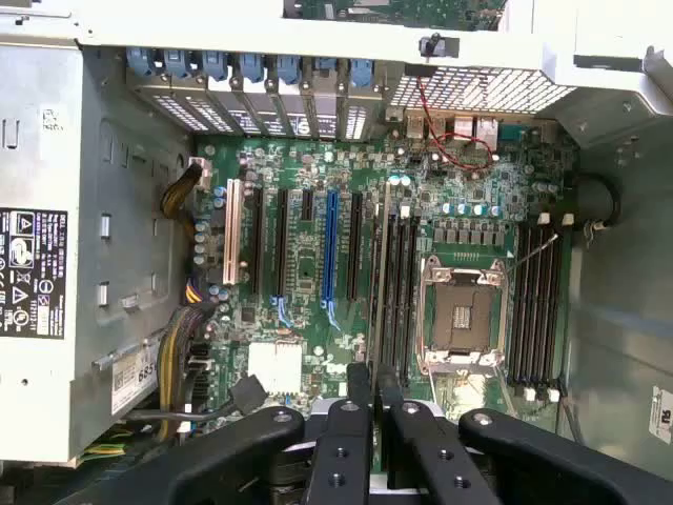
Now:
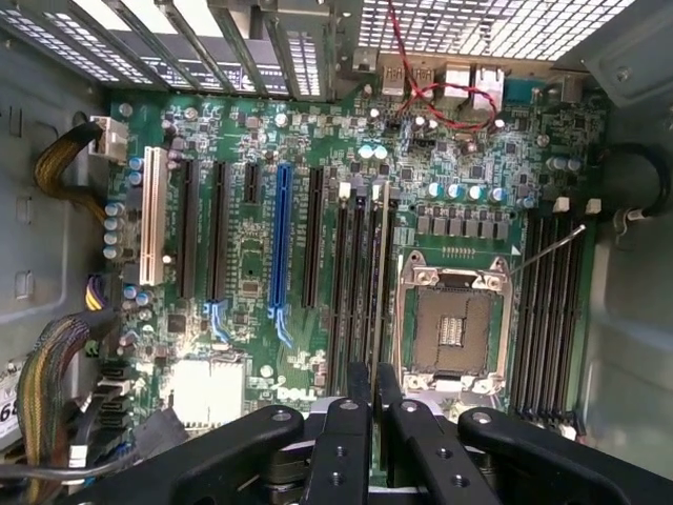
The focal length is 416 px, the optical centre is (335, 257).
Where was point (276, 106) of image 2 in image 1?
[324, 146]
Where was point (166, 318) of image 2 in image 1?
[240, 310]
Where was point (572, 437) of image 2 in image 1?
[556, 399]
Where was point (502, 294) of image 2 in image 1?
[500, 287]
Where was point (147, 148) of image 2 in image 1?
[229, 180]
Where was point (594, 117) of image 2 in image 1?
[568, 151]
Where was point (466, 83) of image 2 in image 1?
[469, 130]
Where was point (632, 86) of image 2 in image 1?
[589, 135]
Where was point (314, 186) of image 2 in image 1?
[356, 207]
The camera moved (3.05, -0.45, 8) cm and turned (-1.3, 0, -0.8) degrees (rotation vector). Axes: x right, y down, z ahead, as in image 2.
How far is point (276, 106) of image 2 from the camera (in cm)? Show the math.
Match in image 1: (324, 146)
Lens distortion: small
With the camera's turn undone = (324, 146) rotated by (1.3, 0, 0.8) degrees = (326, 136)
Shift in x = 326 − 276 = 50 px
Pixels from centre = 326 − 335 = -9 px
Depth = (focal length × move right − pixels from centre × move ahead) ÷ shift = (416 × 3.05 − (-9) × 8) ÷ 50 = (1268.8 − (-72)) ÷ 50 = 1340.8 ÷ 50 = 26.8 cm
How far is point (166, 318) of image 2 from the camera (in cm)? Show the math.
Match in image 1: (240, 310)
Lens distortion: small
With the camera's turn undone = (240, 310) rotated by (1.3, 0, 0.8) degrees = (240, 299)
Shift in x = 240 − 166 = 74 px
Pixels from centre = 240 − 335 = -95 px
Depth = (focal length × move right − pixels from centre × move ahead) ÷ shift = (416 × 3.05 − (-95) × 8) ÷ 74 = (1268.8 − (-760)) ÷ 74 = 2028.8 ÷ 74 = 27.4 cm
